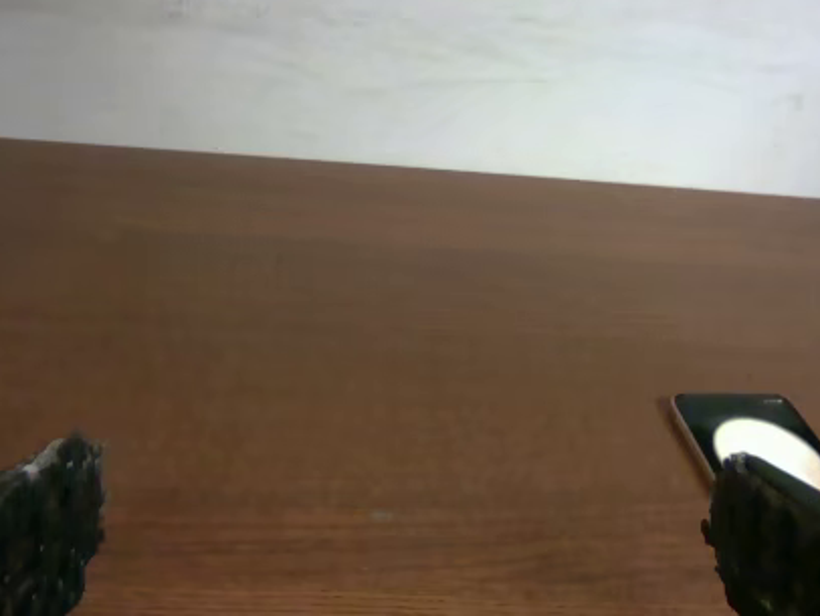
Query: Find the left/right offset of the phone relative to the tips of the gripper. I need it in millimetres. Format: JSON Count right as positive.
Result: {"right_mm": 169}
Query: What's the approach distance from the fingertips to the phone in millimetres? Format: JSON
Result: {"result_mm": 208}
